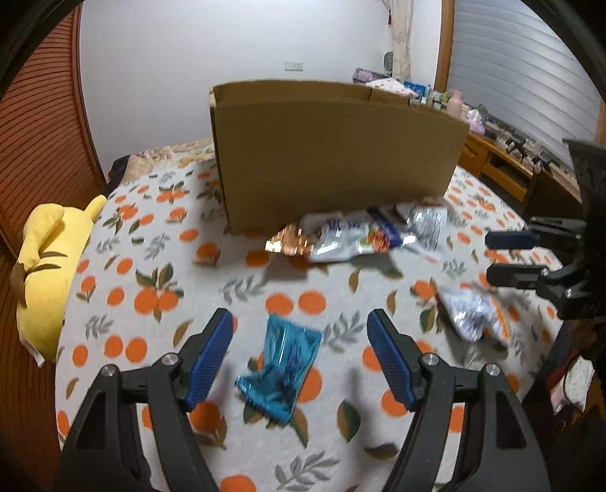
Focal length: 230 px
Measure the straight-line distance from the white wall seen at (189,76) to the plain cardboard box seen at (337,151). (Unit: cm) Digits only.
197.3

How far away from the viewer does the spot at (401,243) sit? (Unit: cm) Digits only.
19.1

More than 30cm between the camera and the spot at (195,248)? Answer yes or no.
No

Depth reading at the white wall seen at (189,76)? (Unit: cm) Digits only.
131.4

